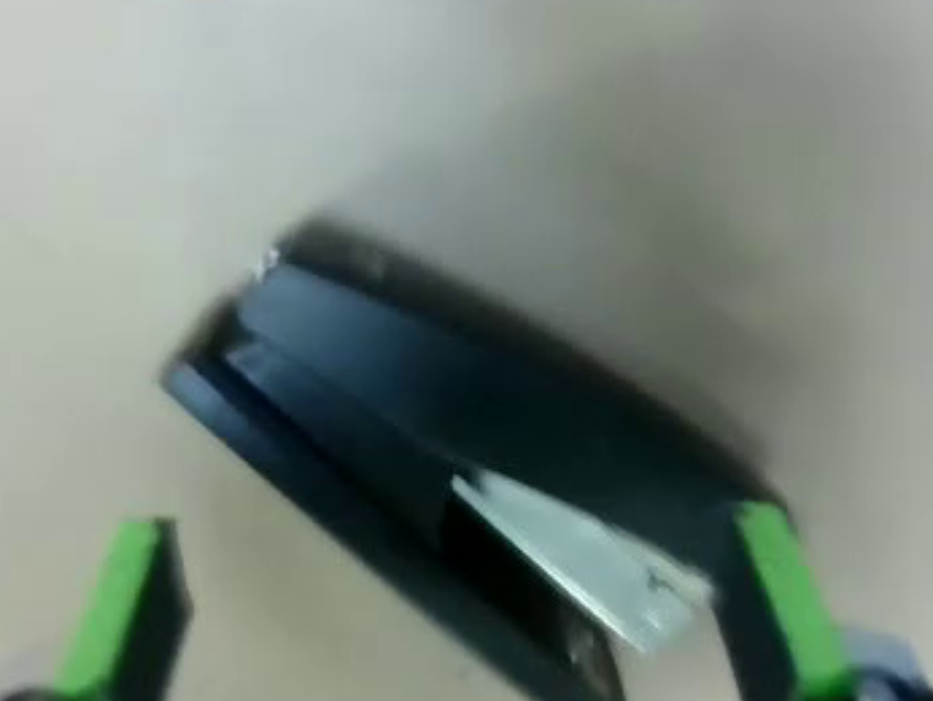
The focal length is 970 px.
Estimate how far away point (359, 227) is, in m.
0.18
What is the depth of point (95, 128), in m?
0.18
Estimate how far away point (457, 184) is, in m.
0.18
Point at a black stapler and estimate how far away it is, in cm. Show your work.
Position in the image: (535, 500)
Edges: (381, 572), (556, 339)
Size in the image = sqrt((556 - 381)^2 + (572 - 339)^2) = 291 px
Physical size ≈ 5.6 cm
Depth = focal length * physical size / size in the image = 970 * 5.6 / 291 = 18.7 cm
